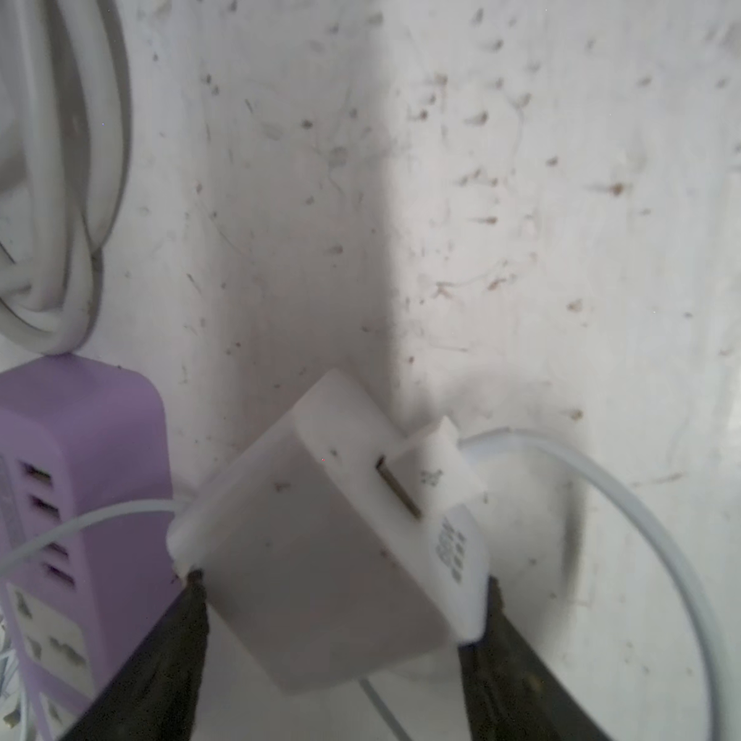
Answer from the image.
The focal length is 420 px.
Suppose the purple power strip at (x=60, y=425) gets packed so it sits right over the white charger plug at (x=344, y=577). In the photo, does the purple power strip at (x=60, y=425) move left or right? Right.
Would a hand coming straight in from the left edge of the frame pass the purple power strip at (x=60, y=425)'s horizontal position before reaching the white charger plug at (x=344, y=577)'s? Yes.
